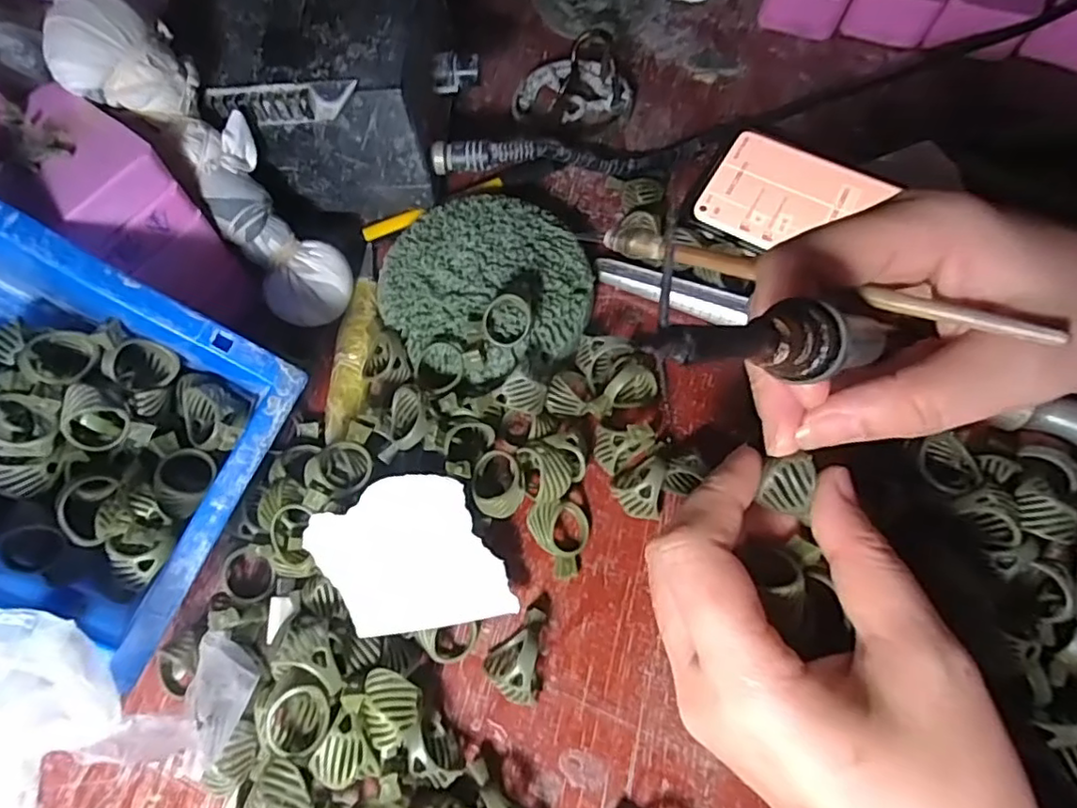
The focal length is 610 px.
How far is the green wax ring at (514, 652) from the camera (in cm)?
23.6
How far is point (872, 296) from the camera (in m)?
0.21
